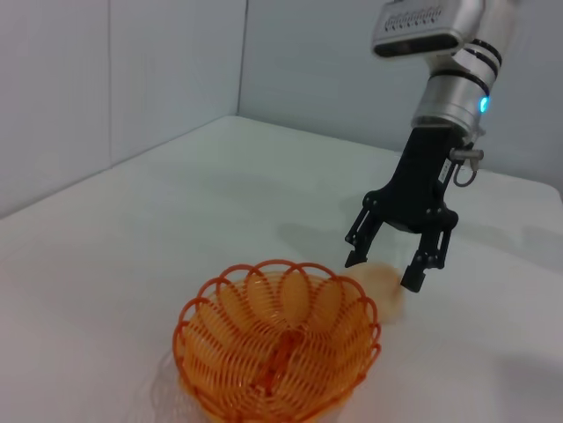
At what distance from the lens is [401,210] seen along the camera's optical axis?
1.468ft

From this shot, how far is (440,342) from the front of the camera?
0.466 m

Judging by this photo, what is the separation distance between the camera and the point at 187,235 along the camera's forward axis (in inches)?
22.52

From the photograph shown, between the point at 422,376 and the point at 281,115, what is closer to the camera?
the point at 422,376

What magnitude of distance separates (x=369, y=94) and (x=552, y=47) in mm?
282

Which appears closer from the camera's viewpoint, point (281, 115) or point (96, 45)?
point (96, 45)

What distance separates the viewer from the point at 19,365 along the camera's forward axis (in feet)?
1.247

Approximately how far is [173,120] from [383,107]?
0.365 meters

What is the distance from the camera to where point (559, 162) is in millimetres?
874

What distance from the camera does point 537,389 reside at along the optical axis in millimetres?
429

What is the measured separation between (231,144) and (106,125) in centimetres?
23.8

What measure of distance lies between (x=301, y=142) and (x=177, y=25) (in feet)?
0.931

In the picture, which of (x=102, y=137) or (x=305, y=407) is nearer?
(x=305, y=407)

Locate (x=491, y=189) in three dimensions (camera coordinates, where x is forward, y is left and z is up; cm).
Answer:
(82.6, -33.0, 3.8)

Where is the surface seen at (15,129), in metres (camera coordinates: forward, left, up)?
(0.526, 0.253, 0.082)

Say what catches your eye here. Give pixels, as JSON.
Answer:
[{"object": "pastry", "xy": [384, 289]}]

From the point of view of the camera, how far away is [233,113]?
3.269 feet

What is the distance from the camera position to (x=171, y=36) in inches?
28.83
